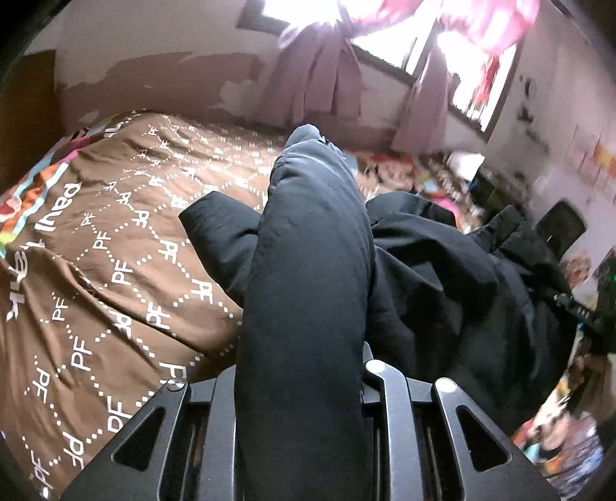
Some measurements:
From the lens, the point at [162, 360] is about 167 millimeters away.
The 3D distance between the point at [414, 143] and the point at [214, 175] comes to 1068 millimeters.
The point at [213, 287] appears at a camera distance of 249 millimeters.
